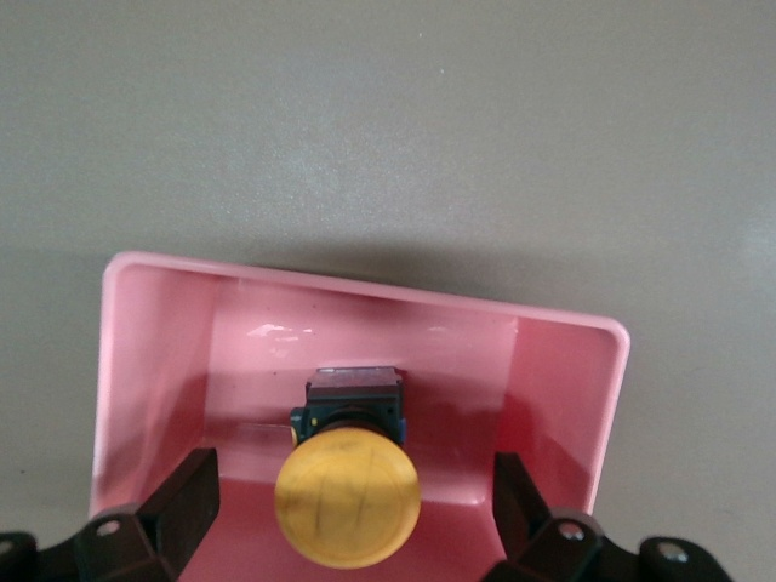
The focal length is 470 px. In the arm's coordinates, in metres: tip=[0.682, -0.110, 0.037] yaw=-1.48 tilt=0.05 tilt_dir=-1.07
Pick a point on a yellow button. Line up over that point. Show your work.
Yellow button: at (346, 490)
Spot straight below the gripper: (360, 463)
Gap right in the picture ≈ -0.003 m
Gap up in the picture ≈ 0.012 m (measured in the arm's xy plane; from this camera angle, the point appears below the landing spot)
Picture right, in the arm's axes = (cos(yaw), sin(yaw)) = (cos(-1.48), sin(-1.48)) = (0.091, -0.996)
Picture up, in the arm's axes = (-sin(yaw), cos(yaw)) = (0.996, 0.091)
Move = gap right × picture right + gap up × picture up = -0.003 × (0.091, -0.996) + 0.012 × (0.996, 0.091) = (0.012, 0.004) m
New position = tip + move = (0.682, -0.110) + (0.012, 0.004) = (0.694, -0.106) m
Distance to move = √(0.012² + 0.004²) = 0.013 m
Already lined up (within 0.02 m)? 0.013 < 0.02, so yes
